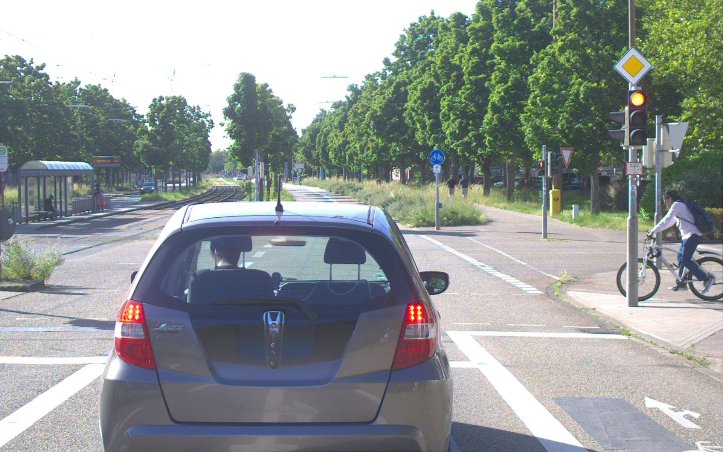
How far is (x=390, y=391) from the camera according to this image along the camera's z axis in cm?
575

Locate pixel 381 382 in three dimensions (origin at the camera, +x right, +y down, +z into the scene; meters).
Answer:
(0.10, 0.71, 5.73)

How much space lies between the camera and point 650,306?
19212 mm

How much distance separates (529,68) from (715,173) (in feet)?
61.6

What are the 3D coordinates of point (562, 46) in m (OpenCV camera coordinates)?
(9.08, -7.74, 57.61)

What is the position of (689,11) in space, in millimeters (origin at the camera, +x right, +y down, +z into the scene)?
(14826, -9370, 57928)

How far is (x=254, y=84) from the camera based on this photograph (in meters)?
56.3

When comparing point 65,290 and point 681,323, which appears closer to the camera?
point 681,323

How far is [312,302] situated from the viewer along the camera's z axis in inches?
322

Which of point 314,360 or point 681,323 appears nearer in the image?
point 314,360

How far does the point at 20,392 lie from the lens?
404 inches

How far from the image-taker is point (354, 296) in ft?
23.4

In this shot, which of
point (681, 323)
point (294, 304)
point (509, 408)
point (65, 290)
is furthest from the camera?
point (65, 290)

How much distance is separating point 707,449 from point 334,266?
9.44ft

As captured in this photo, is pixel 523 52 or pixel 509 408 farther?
pixel 523 52

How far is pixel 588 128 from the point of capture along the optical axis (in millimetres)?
54091

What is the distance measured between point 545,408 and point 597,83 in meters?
42.9

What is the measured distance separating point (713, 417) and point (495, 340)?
5144 millimetres

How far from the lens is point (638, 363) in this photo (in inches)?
506

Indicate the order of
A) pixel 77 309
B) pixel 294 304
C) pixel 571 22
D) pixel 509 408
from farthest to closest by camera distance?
pixel 571 22, pixel 77 309, pixel 509 408, pixel 294 304

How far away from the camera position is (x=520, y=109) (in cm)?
6566

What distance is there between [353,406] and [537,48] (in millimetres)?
60903

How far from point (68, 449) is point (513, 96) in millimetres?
58733
